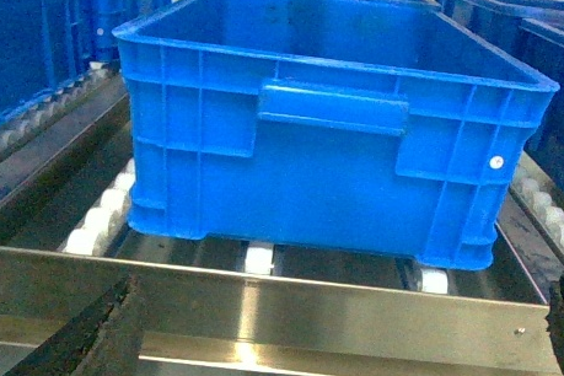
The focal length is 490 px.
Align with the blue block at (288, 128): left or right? left
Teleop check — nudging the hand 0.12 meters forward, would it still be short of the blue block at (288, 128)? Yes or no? yes
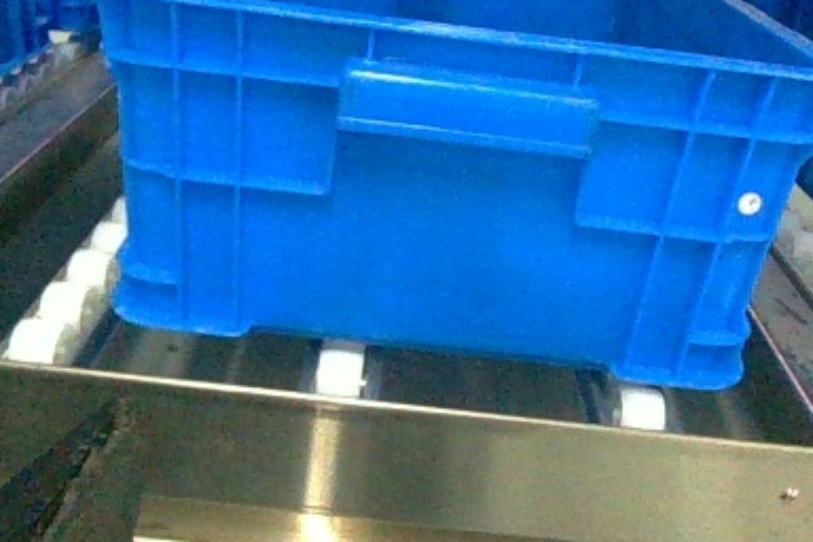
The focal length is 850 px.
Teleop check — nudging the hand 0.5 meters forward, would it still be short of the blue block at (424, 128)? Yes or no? no
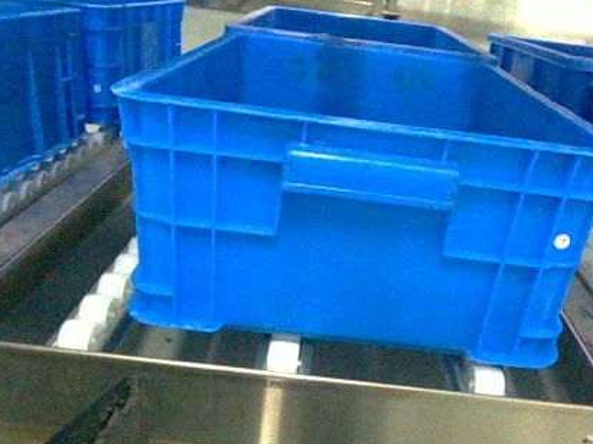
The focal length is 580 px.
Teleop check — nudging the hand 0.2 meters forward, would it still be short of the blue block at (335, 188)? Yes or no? yes
